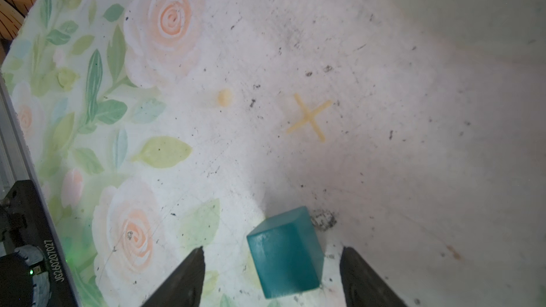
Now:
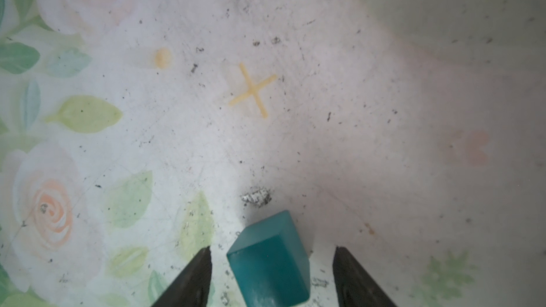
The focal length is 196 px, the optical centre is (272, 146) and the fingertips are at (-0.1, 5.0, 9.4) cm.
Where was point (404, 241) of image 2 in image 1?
[500, 266]
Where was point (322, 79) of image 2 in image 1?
[380, 99]
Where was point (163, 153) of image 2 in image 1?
[228, 182]
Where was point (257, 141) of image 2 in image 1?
[316, 165]
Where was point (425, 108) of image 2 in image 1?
[504, 115]
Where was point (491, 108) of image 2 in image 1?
out of view
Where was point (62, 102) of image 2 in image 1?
[143, 143]
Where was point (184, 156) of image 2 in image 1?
[247, 183]
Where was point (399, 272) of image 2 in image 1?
[498, 303]
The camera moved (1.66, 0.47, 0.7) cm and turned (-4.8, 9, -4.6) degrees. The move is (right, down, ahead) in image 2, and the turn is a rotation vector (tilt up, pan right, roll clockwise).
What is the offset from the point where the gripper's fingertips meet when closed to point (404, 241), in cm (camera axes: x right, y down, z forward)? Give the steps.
Match in image 1: (500, 266)
Lens distortion: small, but non-square pixels can throw off triangulation
Depth by eye ~ 10.5 cm
Right of the camera ~ 7.1 cm
Down from the camera ~ 4.7 cm
From the fingertips = (right, down, depth) - fingertips = (7.1, 4.7, 10.5) - (-0.1, 5.0, 9.4) = (7.2, -0.3, 1.1) cm
Is that point where the fingertips would close? no
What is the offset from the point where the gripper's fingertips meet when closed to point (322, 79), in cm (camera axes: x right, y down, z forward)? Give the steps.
Match in image 1: (380, 99)
Lens distortion: small
With the camera's turn undone = (380, 99) rotated by (4.8, -9, 4.6) degrees = (348, 93)
Disparity in x = 348 - 322 = 26 px
Pixels from centre = 348 - 272 = 76 px
Depth = (focal length * move right - pixels from centre * move ahead) / disparity = (196 * 1.66 - 76 * 0.7) / 26 = (325.36 - 53.2) / 26 = 272.16 / 26 = 10.5 cm
Right of the camera ~ 2.7 cm
Down from the camera ~ -3.4 cm
From the fingertips = (right, down, depth) - fingertips = (2.7, -3.4, 10.5) - (-0.1, 5.0, 9.4) = (2.8, -8.4, 1.1) cm
Is that point where the fingertips would close? no
